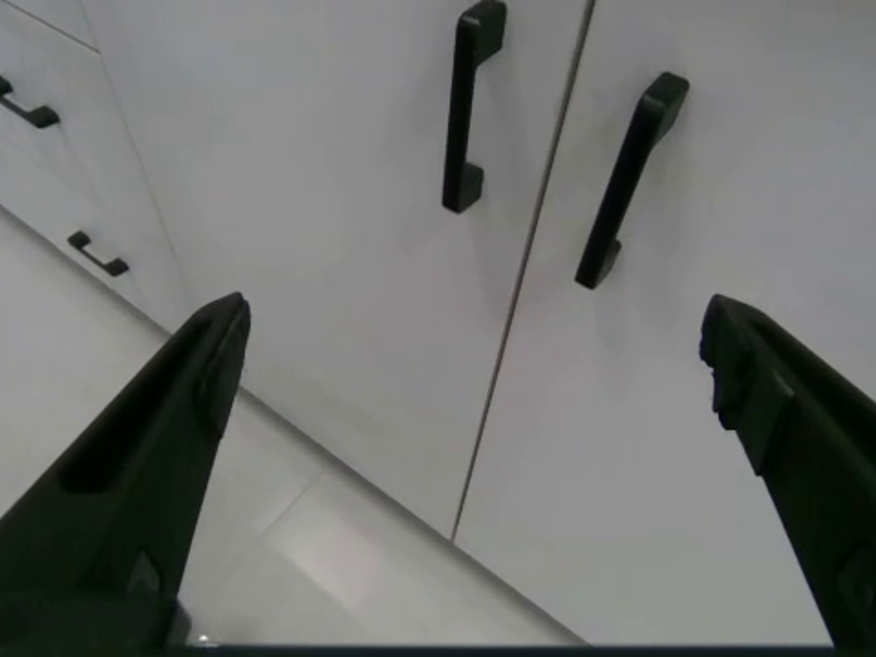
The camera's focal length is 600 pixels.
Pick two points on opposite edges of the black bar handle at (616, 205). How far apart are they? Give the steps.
True span ≈ 9.4 cm
Edge pixels: (583, 284), (672, 75)
Span in the image = √((672 - 583)² + (284 - 75)²) = 227 px
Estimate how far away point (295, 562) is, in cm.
75.3
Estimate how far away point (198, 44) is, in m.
0.382
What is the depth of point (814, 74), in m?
0.191
